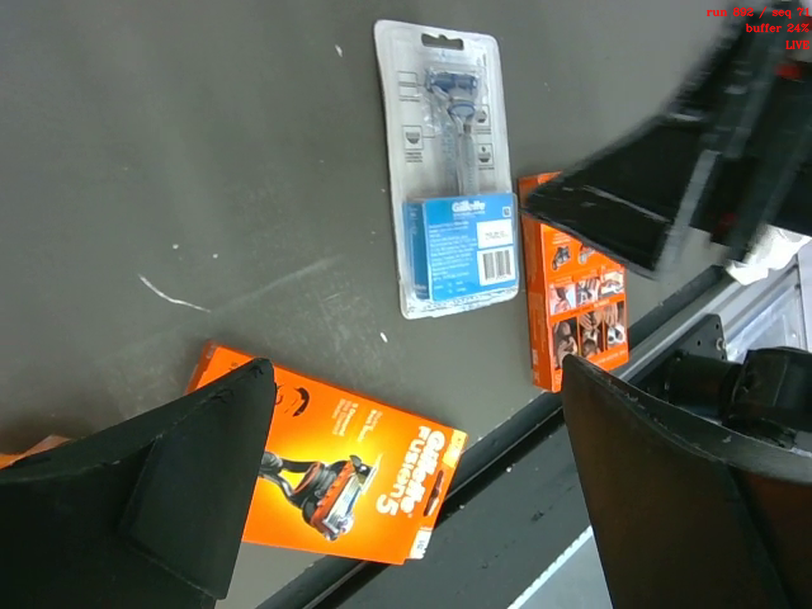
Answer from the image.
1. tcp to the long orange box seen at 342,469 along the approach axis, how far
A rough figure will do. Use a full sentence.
Along the gripper's pointing direction, the long orange box seen at 342,469 lies ahead of the fingertips by 4 centimeters.
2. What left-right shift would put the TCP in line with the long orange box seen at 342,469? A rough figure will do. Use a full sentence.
To be in line with the long orange box seen at 342,469, the fingertips should slide 4 centimeters to the left.
